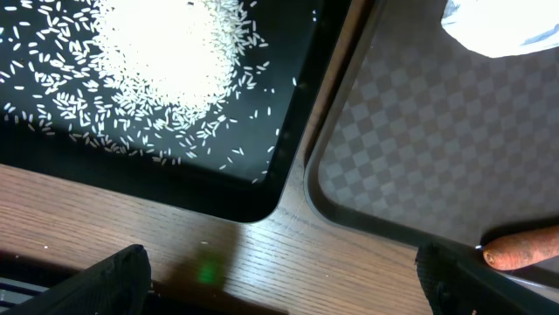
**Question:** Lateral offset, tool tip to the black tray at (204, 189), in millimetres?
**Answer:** 63 millimetres left.

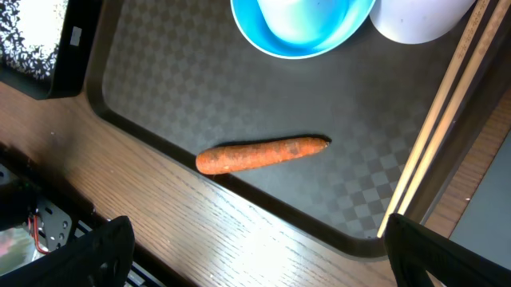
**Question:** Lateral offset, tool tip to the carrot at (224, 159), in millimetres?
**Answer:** 29 millimetres left.

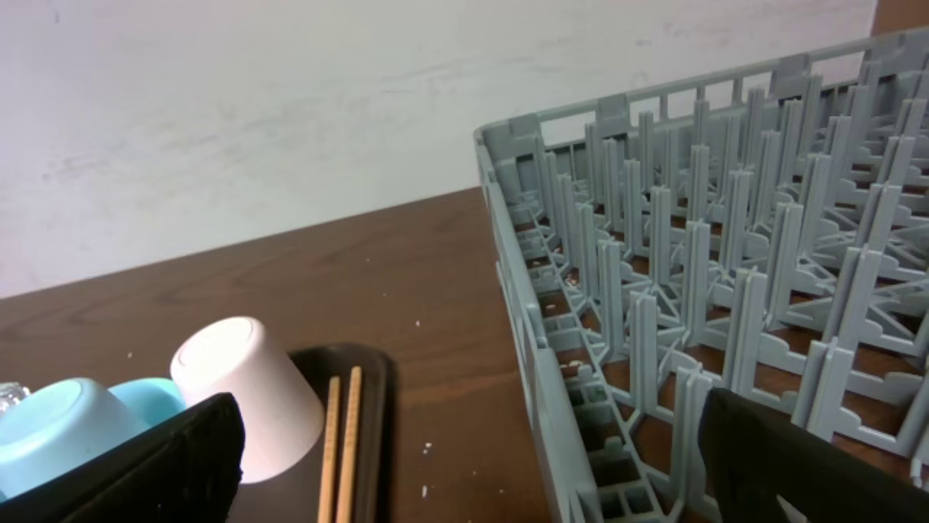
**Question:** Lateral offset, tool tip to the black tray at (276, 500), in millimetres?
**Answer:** 110 millimetres left.

